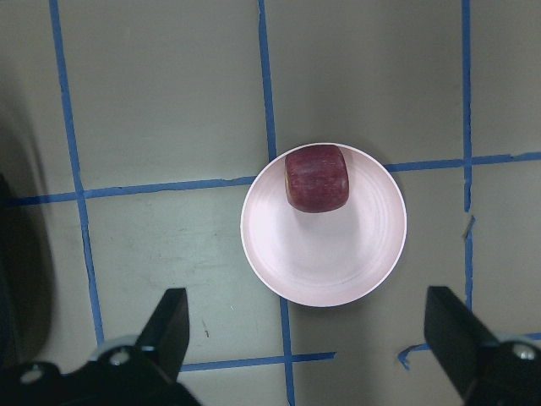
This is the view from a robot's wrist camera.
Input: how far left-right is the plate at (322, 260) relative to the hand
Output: 3.8 cm to the right
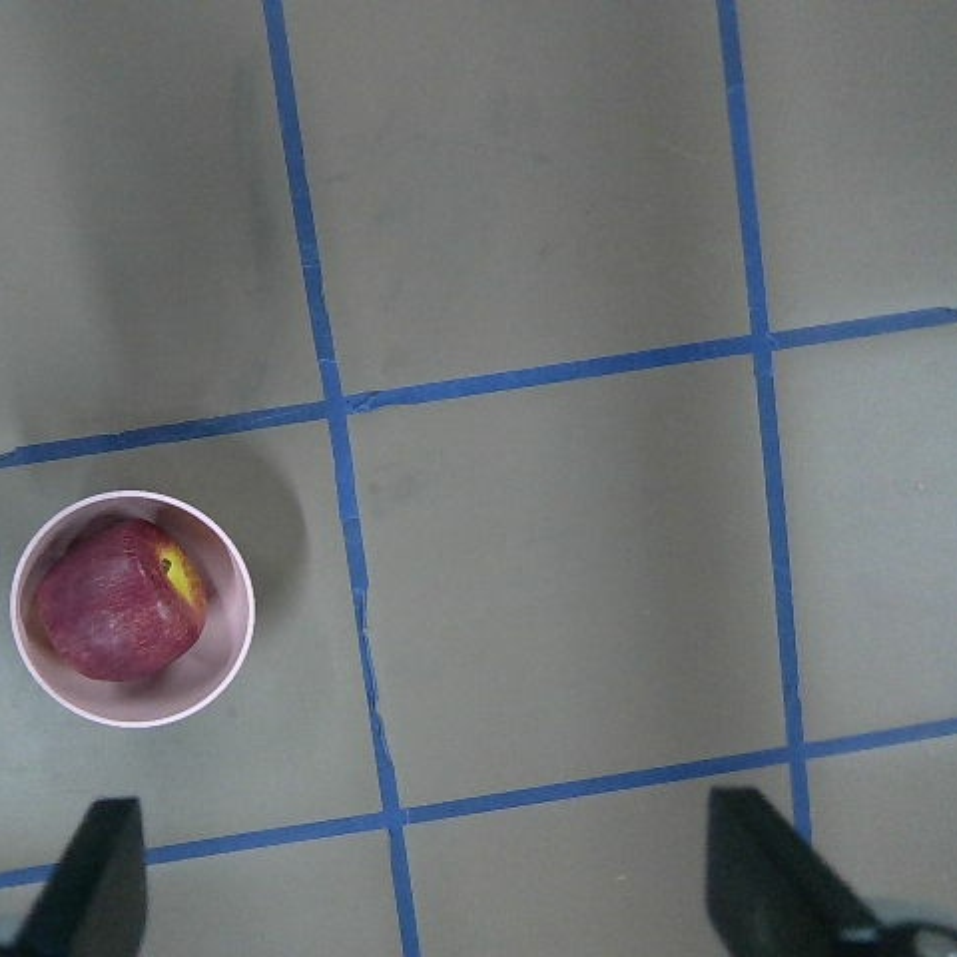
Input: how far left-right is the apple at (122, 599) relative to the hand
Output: 12.5 cm to the left
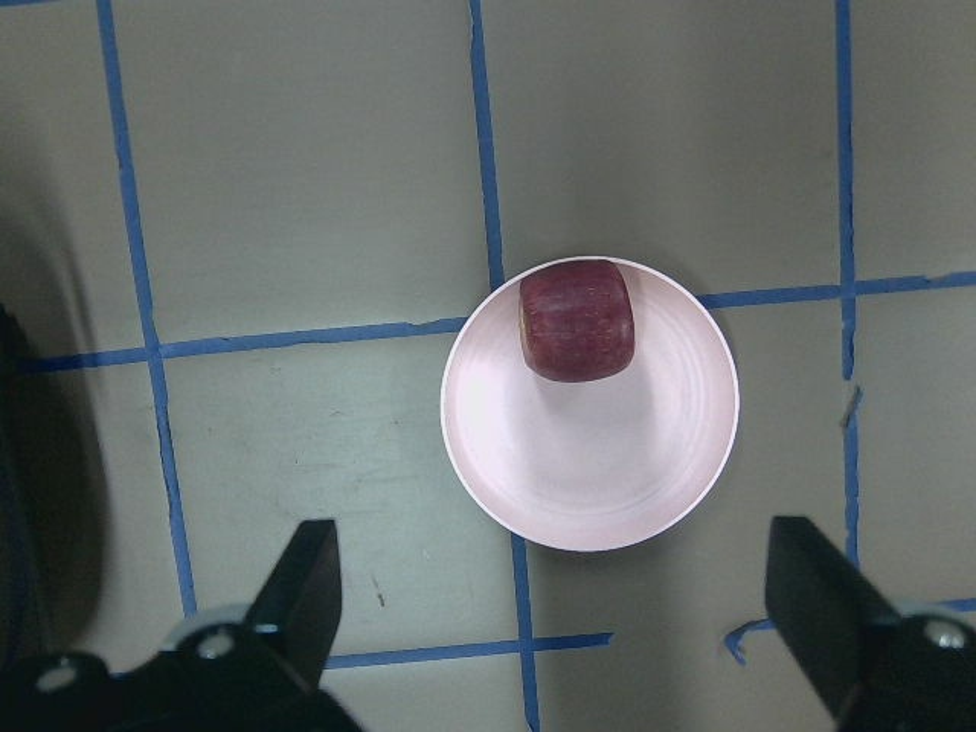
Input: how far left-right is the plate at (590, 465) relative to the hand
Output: 4.5 cm to the right
